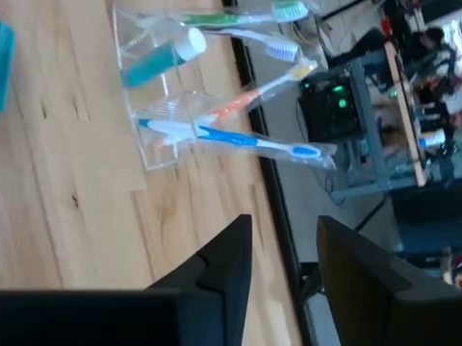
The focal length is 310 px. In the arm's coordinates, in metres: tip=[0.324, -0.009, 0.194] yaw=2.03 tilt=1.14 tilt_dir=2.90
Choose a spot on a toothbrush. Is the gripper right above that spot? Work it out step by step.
Toothbrush: pixel (281, 47)
Where the gripper would land: (30, 266)
Offset right in the picture ≈ 0.104 m
Offset up in the picture ≈ 0.202 m
Picture right, in the arm's axes = (cos(yaw), sin(yaw)) = (cos(2.03), sin(2.03)) = (-0.443, 0.896)
Picture up, in the arm's axes = (-sin(yaw), cos(yaw)) = (-0.896, -0.443)
Move = offset right × picture right + offset up × picture up = 0.104 × (-0.443, 0.896) + 0.202 × (-0.896, -0.443) = (-0.227, 0.004) m
Target = tip + move = (0.324, -0.009) + (-0.227, 0.004) = (0.097, -0.005) m
Distance to move = √((-0.227)² + 0.004²) = 0.227 m
Lined up (within 0.02 m)? 0.227 ≥ 0.02, so no
